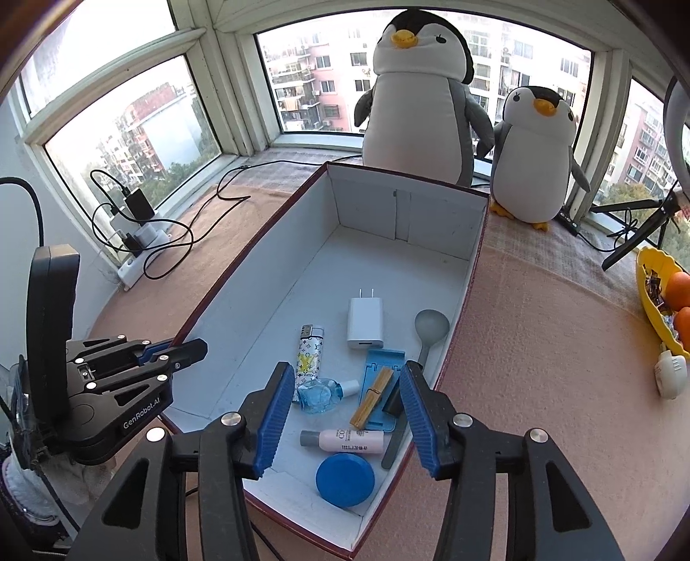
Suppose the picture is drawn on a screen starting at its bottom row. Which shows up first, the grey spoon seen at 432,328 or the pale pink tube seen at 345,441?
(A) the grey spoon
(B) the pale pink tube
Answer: B
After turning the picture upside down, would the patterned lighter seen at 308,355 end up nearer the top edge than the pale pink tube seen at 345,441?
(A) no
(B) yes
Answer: A
